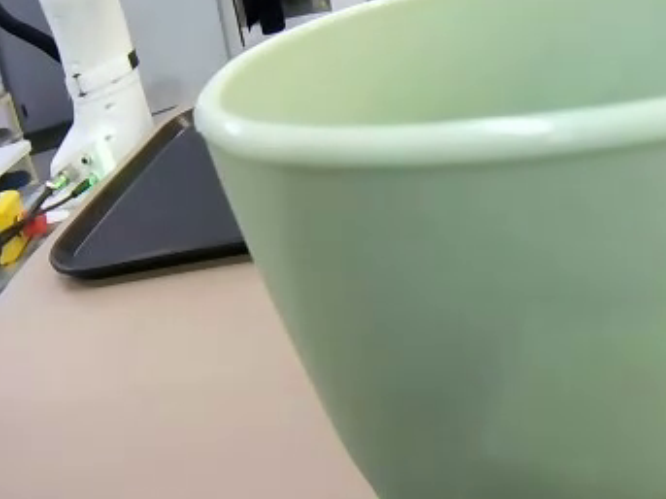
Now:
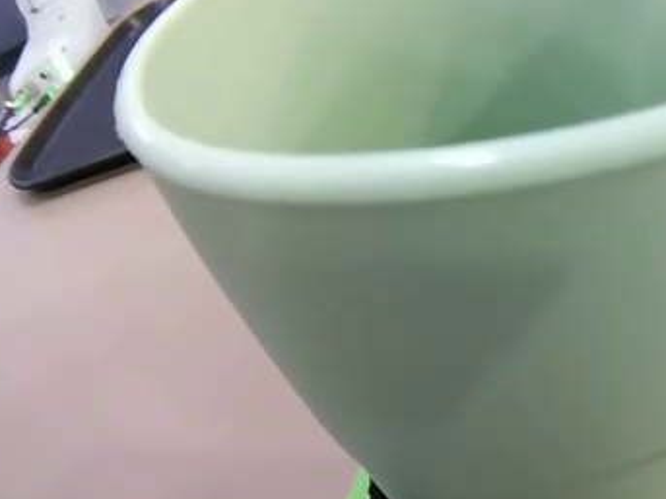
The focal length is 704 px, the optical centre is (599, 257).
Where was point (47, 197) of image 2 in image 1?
[88, 285]
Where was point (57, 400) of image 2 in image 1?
[89, 492]
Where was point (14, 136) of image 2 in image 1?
[51, 217]
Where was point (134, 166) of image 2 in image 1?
[182, 267]
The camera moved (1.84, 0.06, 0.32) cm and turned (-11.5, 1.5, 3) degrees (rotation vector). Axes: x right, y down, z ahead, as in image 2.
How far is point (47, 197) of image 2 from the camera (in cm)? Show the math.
In image 1: (88, 285)
Lens distortion: too large to triangulate
Estimated depth ~ 35.3 cm
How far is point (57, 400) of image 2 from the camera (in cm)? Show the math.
In image 1: (89, 492)
Lens distortion: too large to triangulate
Estimated depth ~ 23.1 cm
